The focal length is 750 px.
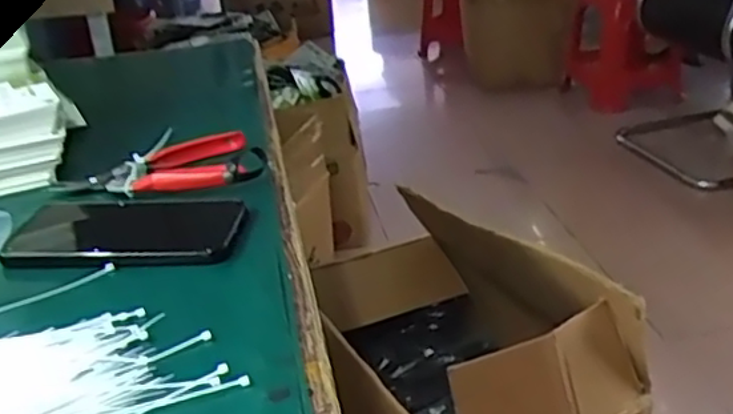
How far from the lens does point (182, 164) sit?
635 mm

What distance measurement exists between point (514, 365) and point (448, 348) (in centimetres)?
47.2

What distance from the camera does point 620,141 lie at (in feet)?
8.543

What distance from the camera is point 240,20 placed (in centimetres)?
209.2

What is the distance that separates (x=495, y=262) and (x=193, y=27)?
1216 mm

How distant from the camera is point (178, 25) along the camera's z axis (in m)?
2.144

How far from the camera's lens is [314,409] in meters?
0.361

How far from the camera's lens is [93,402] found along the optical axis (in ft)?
1.203

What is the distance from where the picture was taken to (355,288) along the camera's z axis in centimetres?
132.6

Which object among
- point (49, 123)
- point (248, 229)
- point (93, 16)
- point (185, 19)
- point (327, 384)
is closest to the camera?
point (327, 384)

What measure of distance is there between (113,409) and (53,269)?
169mm

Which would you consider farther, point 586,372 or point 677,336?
point 677,336

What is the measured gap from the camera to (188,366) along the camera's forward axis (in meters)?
0.391

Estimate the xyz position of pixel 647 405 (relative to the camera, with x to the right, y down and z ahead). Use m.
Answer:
(0.380, 0.269, 1.018)

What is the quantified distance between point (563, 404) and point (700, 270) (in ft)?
3.491

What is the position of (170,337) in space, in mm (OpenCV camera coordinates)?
(-108, 72, 415)

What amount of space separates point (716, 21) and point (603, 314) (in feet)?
5.971

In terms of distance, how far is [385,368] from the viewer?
4.337 feet

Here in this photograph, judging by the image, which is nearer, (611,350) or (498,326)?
(611,350)

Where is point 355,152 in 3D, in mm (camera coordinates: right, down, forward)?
(-25, -131, 1805)

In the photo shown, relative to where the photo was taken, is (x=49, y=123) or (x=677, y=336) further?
(x=677, y=336)

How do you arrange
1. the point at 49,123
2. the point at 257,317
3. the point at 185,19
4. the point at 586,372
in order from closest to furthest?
the point at 257,317 < the point at 49,123 < the point at 586,372 < the point at 185,19

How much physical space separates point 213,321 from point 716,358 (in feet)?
5.288
